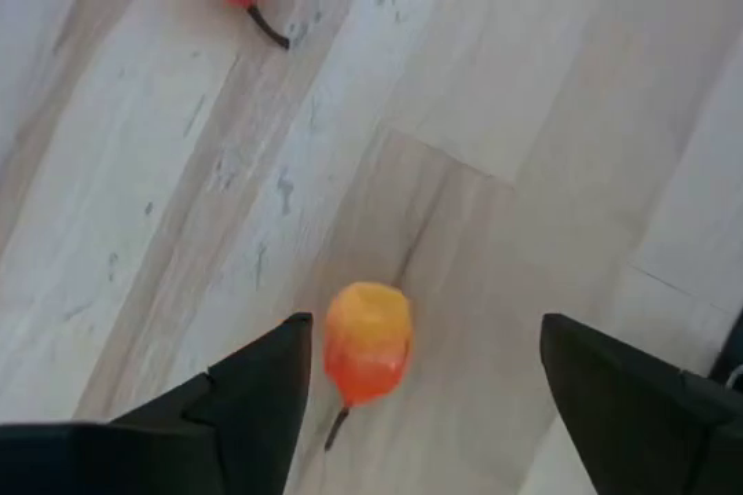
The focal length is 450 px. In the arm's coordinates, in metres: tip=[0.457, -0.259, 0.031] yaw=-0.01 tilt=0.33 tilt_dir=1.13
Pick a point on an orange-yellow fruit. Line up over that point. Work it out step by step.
Orange-yellow fruit: pixel (368, 341)
Spot straight below the gripper: (412, 318)
Gap right in the picture ≈ -0.012 m
Gap up in the picture ≈ -0.005 m
Picture right, in the arm's axes = (cos(yaw), sin(yaw)) = (cos(-0.01), sin(-0.01)) = (1.000, -0.010)
Picture up, in the arm's axes = (-sin(yaw), cos(yaw)) = (0.010, 1.000)
Move = gap right * picture right + gap up * picture up = -0.012 * (1.000, -0.010) + (-0.005) * (0.010, 1.000) = (-0.012, -0.005) m
Goal = tip + move = (0.457, -0.259) + (-0.012, -0.005) = (0.445, -0.264) m
Distance to move = sqrt((-0.012)^2 + (-0.005)^2) = 0.013 m
Already lined up (within 0.02 m)? 0.013 < 0.02, so yes
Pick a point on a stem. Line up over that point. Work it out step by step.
Stem: pixel (264, 26)
Spot straight below the gripper: (412, 318)
Gap right in the picture ≈ -0.041 m
Gap up in the picture ≈ 0.087 m
Picture right, in the arm's axes = (cos(yaw), sin(yaw)) = (cos(-0.01), sin(-0.01)) = (1.000, -0.010)
Picture up, in the arm's axes = (-sin(yaw), cos(yaw)) = (0.010, 1.000)
Move = gap right * picture right + gap up * picture up = -0.041 * (1.000, -0.010) + 0.087 * (0.010, 1.000) = (-0.040, 0.087) m
Goal = tip + move = (0.457, -0.259) + (-0.040, 0.087) = (0.417, -0.172) m
Distance to move = sqrt((-0.040)^2 + 0.087^2) = 0.096 m
Already lined up (within 0.02 m)? 0.096 >= 0.02, so no
